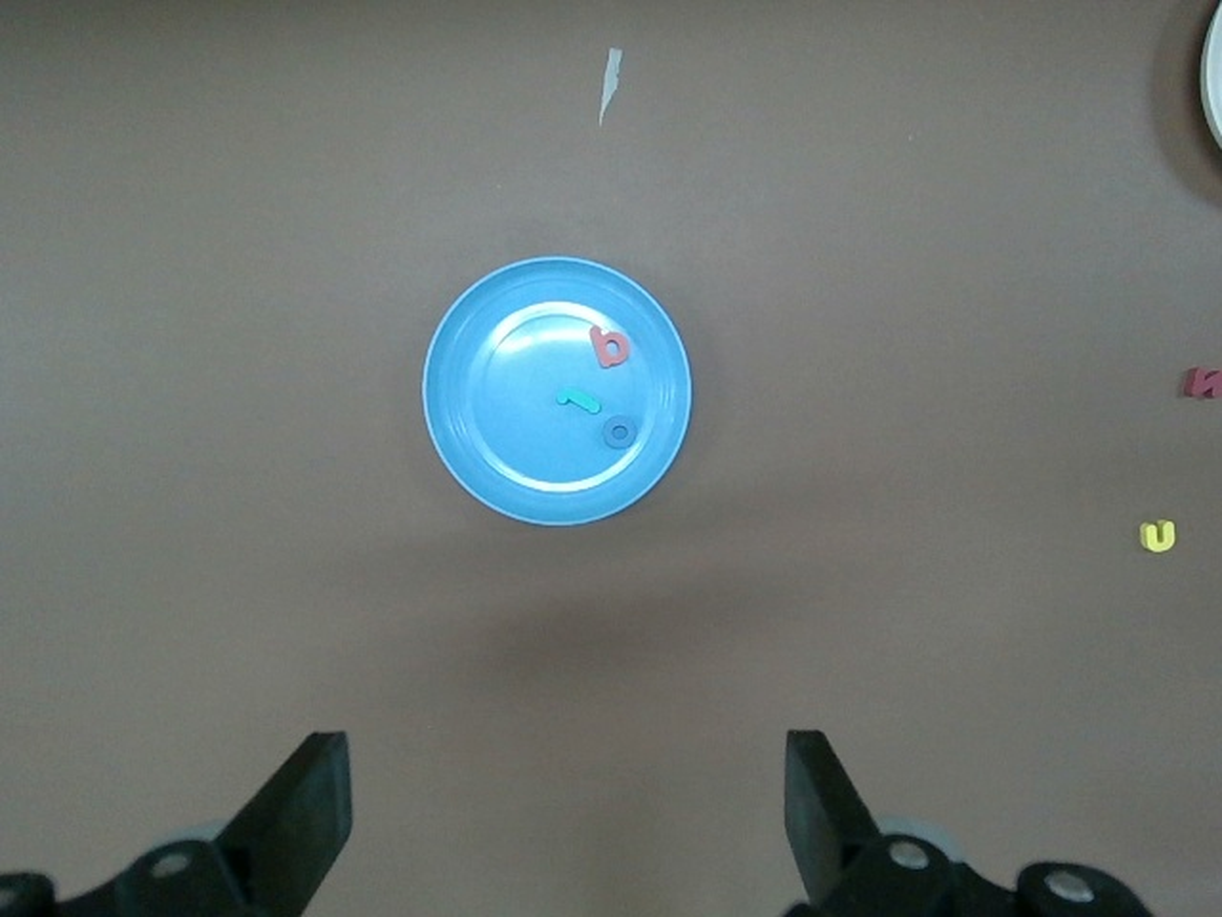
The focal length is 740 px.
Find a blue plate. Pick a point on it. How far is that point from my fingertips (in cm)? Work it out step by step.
Where the fingertips would meet: pixel (570, 746), depth ≈ 16.4 cm
Blue plate: pixel (558, 377), depth ≈ 56.3 cm
Ahead = object depth - fingertip depth = 56.3 - 16.4 = 39.9 cm
Right of the fingertips ≈ -3.4 cm
Down from the fingertips ≈ -13.0 cm
Total distance = √(ahead² + right² + down²) = √(39.9² + (-3.4)² + (-13.0)²) = 42.1 cm
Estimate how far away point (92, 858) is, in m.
0.609
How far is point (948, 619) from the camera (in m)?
0.607
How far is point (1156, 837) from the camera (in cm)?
64.2
